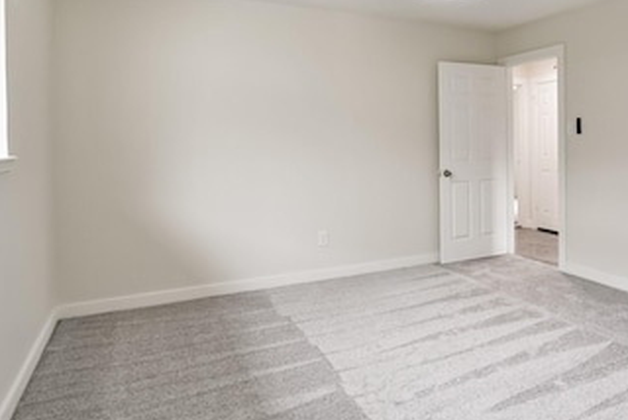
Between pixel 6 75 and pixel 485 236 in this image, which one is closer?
pixel 6 75

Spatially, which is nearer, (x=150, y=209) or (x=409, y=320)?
(x=409, y=320)

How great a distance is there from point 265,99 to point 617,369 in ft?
10.5

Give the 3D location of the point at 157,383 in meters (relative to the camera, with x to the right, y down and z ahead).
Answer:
(-0.73, 0.84, 2.92)

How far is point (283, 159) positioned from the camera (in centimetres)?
435

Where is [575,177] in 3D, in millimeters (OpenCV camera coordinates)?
(2345, -270, 4027)

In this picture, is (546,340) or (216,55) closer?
(546,340)

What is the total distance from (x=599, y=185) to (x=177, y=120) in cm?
348

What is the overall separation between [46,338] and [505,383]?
107 inches

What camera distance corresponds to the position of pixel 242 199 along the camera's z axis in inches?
169

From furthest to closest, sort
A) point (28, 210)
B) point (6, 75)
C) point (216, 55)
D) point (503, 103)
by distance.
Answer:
1. point (503, 103)
2. point (216, 55)
3. point (28, 210)
4. point (6, 75)

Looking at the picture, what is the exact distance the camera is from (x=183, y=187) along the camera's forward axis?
4159mm

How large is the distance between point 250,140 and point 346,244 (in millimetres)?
1270

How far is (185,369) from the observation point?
9.98ft

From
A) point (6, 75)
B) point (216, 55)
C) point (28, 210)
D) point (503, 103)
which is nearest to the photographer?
point (6, 75)

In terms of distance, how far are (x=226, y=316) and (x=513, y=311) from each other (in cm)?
199

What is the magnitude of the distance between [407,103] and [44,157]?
9.33 feet

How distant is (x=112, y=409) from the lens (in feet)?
8.89

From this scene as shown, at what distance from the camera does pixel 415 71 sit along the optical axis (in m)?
4.60

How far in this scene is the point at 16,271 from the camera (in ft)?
9.27

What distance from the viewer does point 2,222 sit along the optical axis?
2575 mm

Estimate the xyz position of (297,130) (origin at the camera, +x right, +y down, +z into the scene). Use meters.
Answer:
(-0.11, -0.71, 4.35)

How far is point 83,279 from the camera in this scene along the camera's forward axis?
4102 mm
